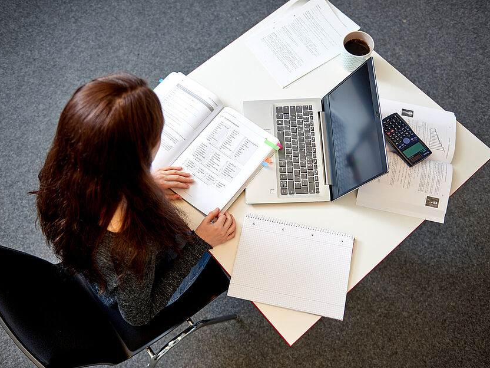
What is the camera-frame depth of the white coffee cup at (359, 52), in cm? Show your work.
Opposite edges: (351, 31), (351, 72)
Physical size across the view ≈ 11.3 cm
Apparent size = 72 - 31 = 41 px
Focal length ≈ 380 px
Depth = focal length · physical size / apparent size = 380 · 11.3 / 41 = 104.7 cm
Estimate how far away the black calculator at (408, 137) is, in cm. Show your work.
Opposite edges: (384, 118), (421, 160)
Physical size across the view ≈ 14.8 cm
Apparent size = √((421 - 384)² + (160 - 118)²) = 56 px
Depth = focal length · physical size / apparent size = 380 · 14.8 / 56 = 100.4 cm
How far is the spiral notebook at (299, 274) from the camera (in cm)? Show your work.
Opposite edges: (235, 255), (349, 278)
Physical size across the view ≈ 27.5 cm
Apparent size = √((349 - 235)² + (278 - 255)²) = 116 px
Depth = focal length · physical size / apparent size = 380 · 27.5 / 116 = 90.1 cm
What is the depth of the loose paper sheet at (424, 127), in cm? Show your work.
Opposite edges: (381, 116), (456, 130)
Physical size across the view ≈ 20.4 cm
Apparent size = √((456 - 381)² + (130 - 116)²) = 76 px
Depth = focal length · physical size / apparent size = 380 · 20.4 / 76 = 102.0 cm
